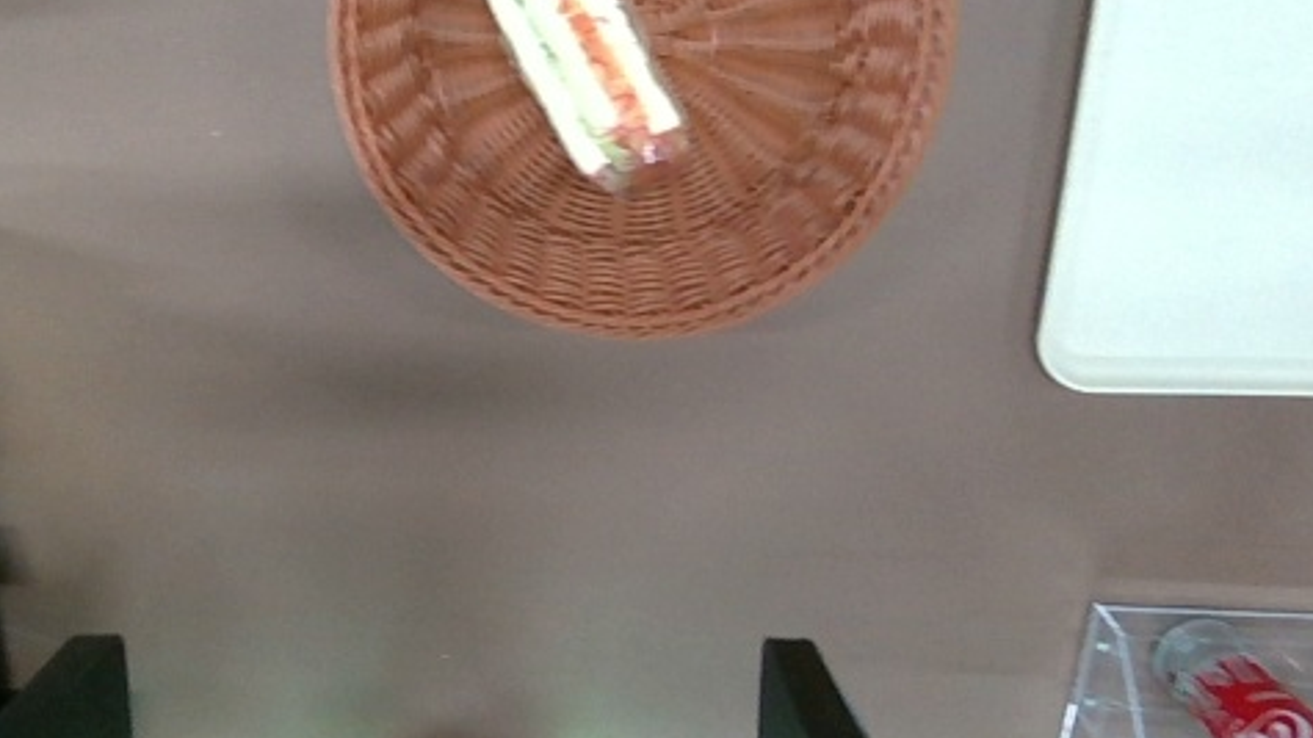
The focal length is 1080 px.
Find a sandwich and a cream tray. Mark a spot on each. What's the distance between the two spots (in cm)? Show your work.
Sandwich: at (576, 34), depth ≈ 46.6 cm
Cream tray: at (1245, 131), depth ≈ 55.5 cm
Gap across the image ≈ 35.3 cm
Depth gap = 55.5 - 46.6 = 8.9 cm
Total distance = sqrt(gap across the image^2 + depth gap^2) = sqrt(35.3^2 + 8.9^2) = 36.4 cm
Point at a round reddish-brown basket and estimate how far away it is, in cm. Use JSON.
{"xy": [803, 189], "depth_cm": 55.5}
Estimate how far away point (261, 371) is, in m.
0.631
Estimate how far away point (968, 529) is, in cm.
64.2
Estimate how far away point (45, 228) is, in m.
0.607
